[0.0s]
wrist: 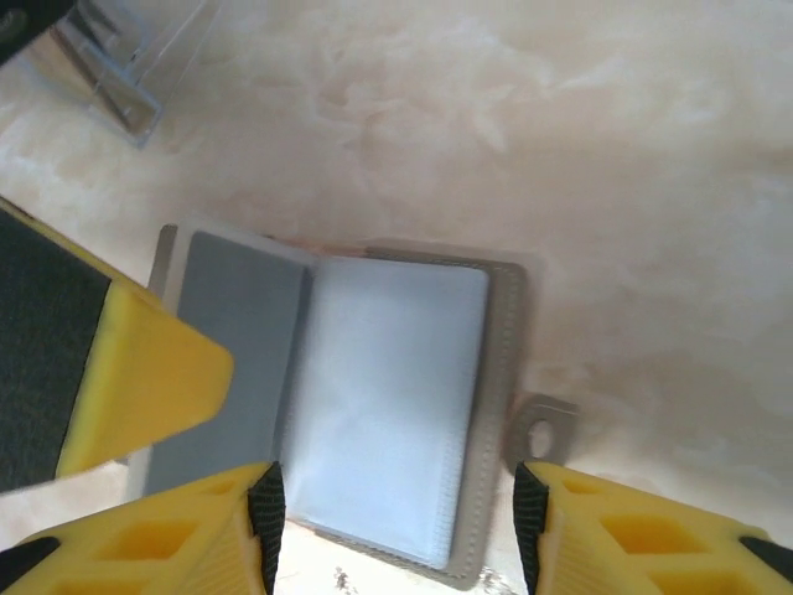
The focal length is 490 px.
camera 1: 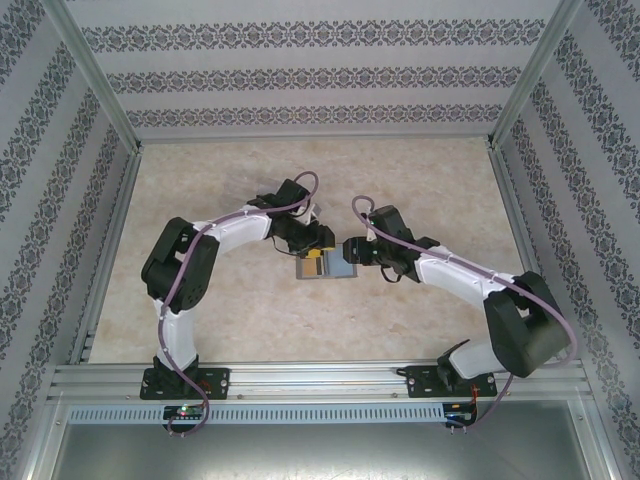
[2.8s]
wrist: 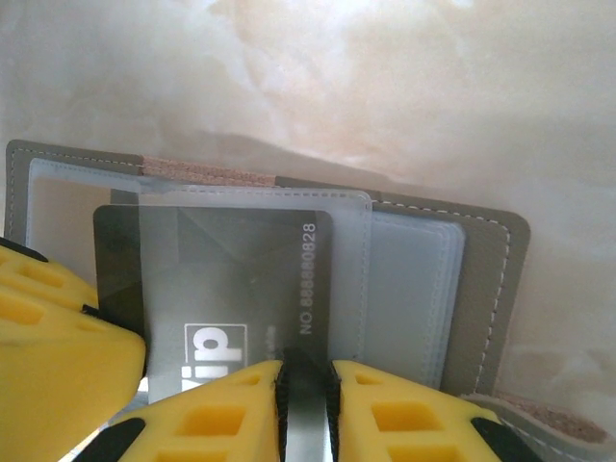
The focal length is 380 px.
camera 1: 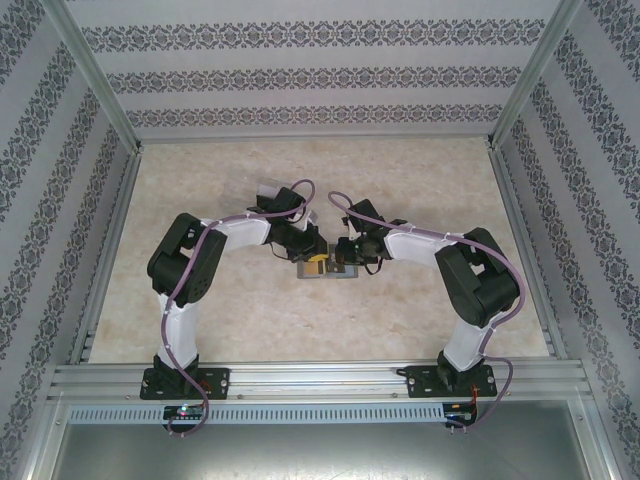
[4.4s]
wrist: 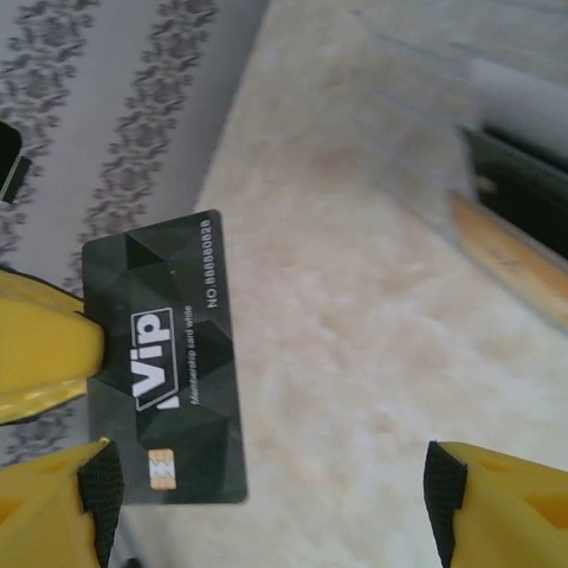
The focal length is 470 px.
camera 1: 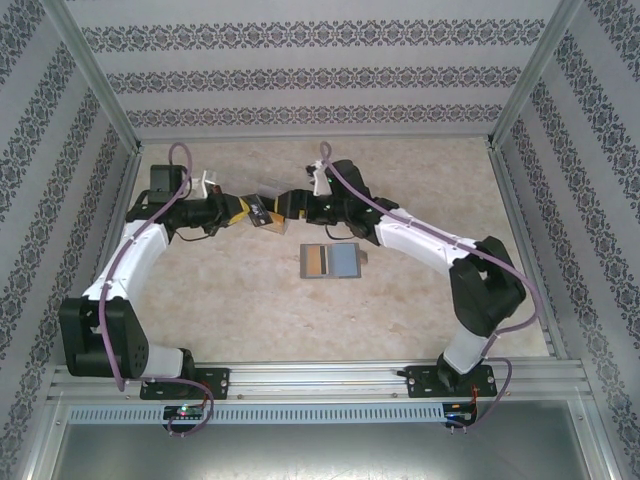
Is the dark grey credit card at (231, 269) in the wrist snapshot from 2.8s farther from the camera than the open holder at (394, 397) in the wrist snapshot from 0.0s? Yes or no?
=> no
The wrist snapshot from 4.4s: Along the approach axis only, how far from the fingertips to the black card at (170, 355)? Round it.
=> 0.05 metres
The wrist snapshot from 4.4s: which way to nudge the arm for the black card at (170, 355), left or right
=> left
